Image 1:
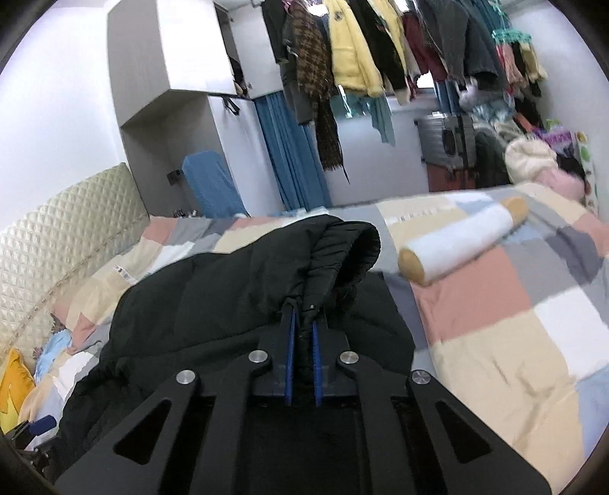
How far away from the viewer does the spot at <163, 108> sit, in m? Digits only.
1.03
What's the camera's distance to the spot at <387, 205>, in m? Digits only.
0.72
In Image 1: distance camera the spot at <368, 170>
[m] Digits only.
2.01
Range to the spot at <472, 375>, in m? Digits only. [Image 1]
0.20
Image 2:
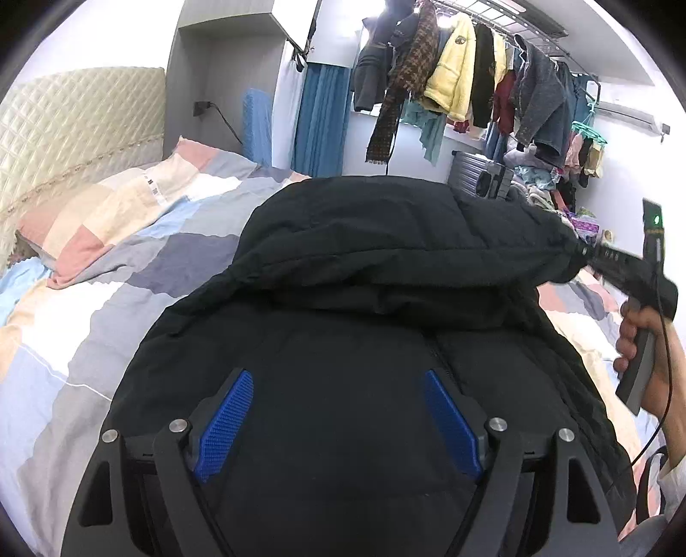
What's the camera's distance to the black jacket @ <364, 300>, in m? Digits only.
0.27
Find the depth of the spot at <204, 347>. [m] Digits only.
0.22
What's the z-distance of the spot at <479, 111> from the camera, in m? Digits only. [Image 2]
0.90
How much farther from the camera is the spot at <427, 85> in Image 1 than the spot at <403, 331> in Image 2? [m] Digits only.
1.17
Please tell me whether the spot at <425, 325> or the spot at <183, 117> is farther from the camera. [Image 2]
spot at <183, 117>
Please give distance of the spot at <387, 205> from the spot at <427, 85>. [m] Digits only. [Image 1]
1.71
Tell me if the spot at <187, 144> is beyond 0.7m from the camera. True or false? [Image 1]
True
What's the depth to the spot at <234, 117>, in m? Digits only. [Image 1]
1.40
